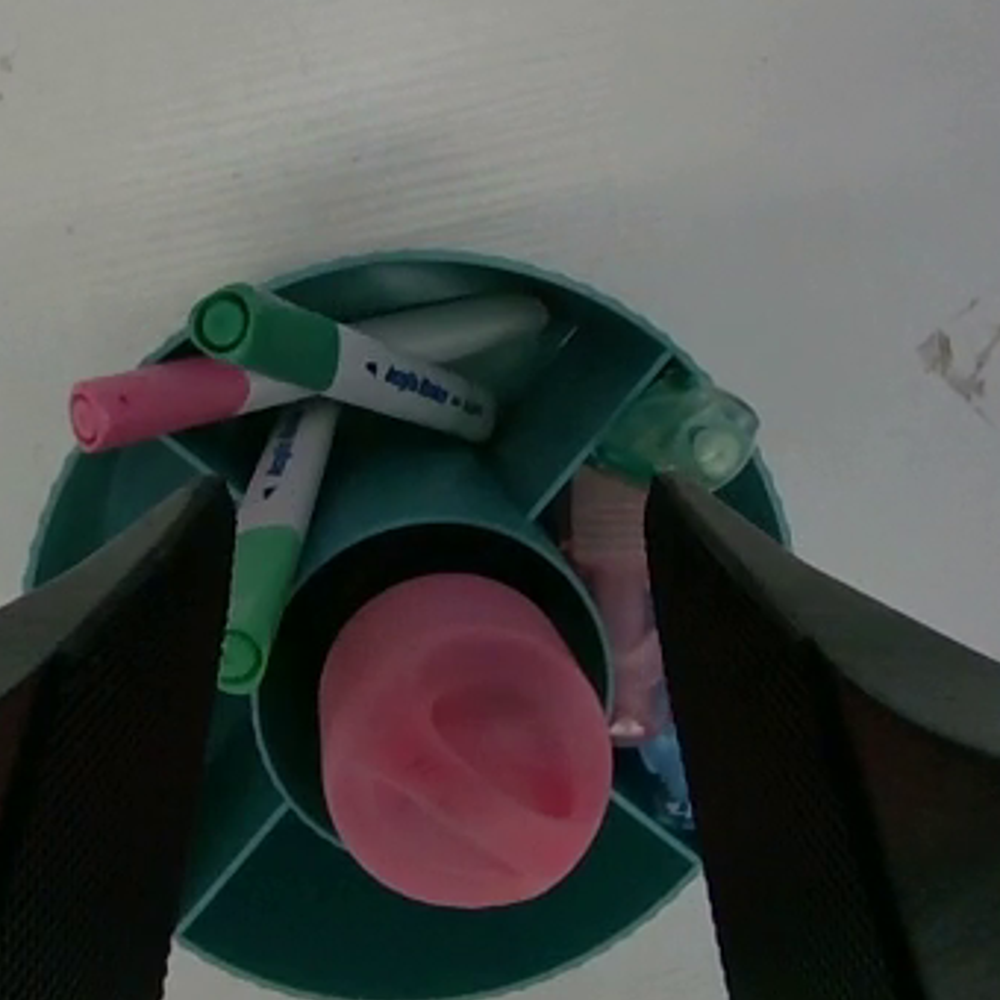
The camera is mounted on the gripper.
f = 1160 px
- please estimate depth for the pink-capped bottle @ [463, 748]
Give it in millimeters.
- About 155 millimeters
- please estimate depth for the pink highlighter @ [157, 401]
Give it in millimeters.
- About 199 millimeters
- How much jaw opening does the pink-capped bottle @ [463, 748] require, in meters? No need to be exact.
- About 0.04 meters
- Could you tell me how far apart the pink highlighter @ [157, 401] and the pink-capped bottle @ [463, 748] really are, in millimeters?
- About 81 millimeters
